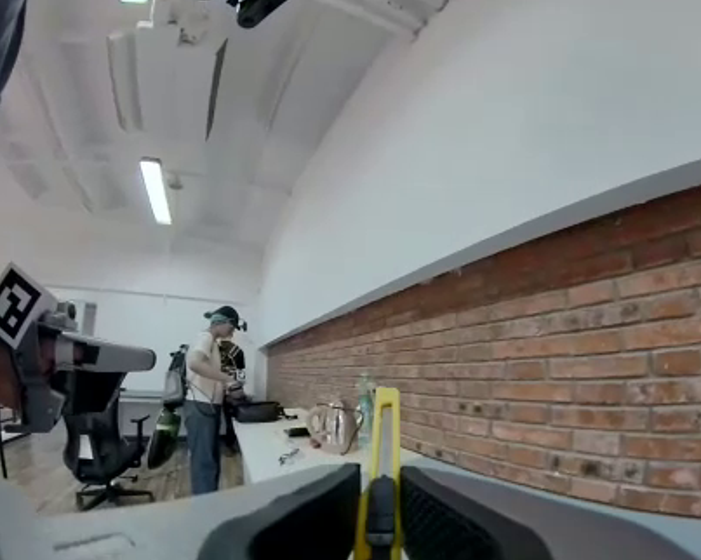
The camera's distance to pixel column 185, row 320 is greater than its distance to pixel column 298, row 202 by seventy-seven centimetres.
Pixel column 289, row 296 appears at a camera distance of two hundred twenty-six centimetres.
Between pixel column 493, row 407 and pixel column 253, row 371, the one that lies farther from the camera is pixel column 253, row 371.
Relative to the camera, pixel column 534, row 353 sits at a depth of fifty-five centimetres.
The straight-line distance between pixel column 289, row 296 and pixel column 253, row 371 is one hundred eighty-six centimetres.
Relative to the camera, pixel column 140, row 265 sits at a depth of three hundred twenty-nine centimetres.
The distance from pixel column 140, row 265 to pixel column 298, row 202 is two hundred fifty-seven centimetres.
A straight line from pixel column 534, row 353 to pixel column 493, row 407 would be twenty centimetres long.
